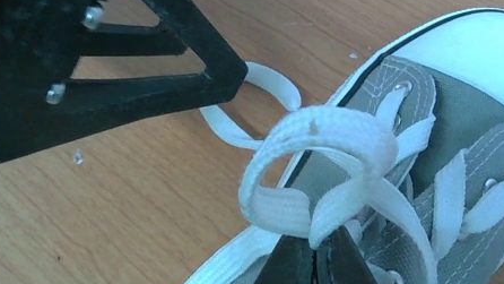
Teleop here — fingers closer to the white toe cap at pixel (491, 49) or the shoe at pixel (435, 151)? The shoe, it's closer.
